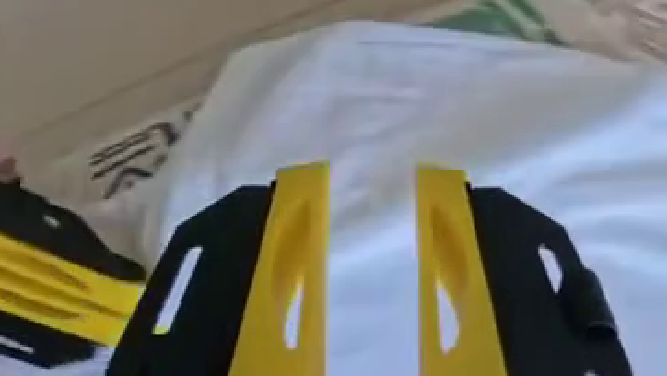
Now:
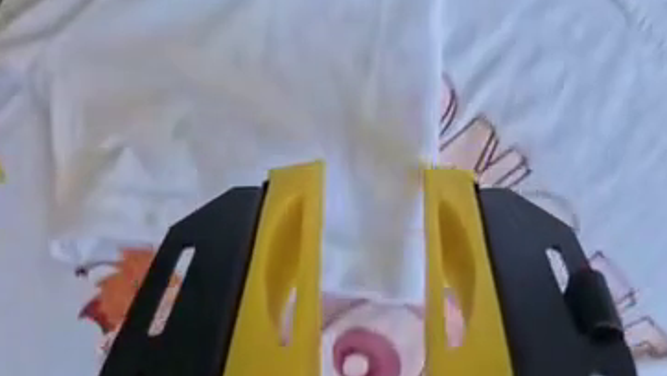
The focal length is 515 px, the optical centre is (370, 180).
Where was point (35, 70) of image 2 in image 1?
hidden
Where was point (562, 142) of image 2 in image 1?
out of view
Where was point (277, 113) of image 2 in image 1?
out of view
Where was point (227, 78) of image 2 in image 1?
out of view
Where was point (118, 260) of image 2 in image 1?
out of view
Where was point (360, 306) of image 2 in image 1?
out of view
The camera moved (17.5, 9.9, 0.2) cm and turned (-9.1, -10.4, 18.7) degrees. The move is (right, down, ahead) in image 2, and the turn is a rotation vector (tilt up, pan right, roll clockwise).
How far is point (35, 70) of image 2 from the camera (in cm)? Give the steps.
In image 1: hidden, so can't triangulate
Estimated depth ≈ 24.0 cm
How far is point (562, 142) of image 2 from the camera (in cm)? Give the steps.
In image 1: out of view, so can't triangulate
Estimated depth ≈ 17.5 cm
